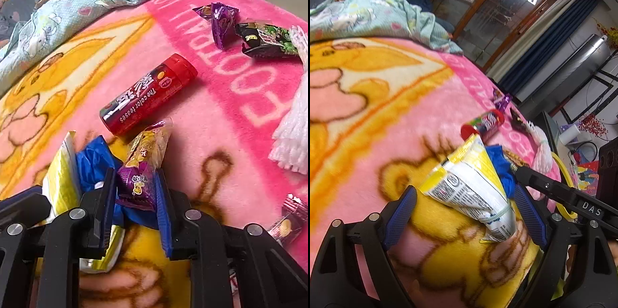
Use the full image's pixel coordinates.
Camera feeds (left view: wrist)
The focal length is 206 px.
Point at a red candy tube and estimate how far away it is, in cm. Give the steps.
Location: (148, 95)
Opposite edges: (106, 126), (189, 62)
Size in pixels = √((189 - 106)² + (126 - 62)²) = 105 px
True size ≈ 9.1 cm
Distance = focal length · true size / size in pixels = 206 · 9.1 / 105 = 17.9 cm
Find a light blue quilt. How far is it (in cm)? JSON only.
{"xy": [69, 5], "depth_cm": 42.1}
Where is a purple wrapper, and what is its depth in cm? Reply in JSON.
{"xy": [223, 22], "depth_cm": 18.0}
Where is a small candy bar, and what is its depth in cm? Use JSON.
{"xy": [289, 215], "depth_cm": 7.7}
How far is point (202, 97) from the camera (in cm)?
17.2
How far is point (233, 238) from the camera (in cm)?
6.5
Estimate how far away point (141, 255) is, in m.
0.12
